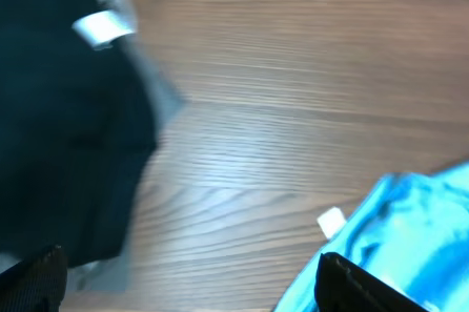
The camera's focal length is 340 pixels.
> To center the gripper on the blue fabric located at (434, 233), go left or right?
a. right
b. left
a
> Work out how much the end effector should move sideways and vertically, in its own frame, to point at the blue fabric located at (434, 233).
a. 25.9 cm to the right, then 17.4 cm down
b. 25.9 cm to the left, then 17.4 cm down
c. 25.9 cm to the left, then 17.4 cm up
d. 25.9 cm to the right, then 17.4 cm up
a
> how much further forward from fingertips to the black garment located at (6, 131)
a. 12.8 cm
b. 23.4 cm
a
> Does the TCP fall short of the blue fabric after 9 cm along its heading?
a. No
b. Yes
b
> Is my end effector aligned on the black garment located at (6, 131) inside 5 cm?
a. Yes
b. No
b
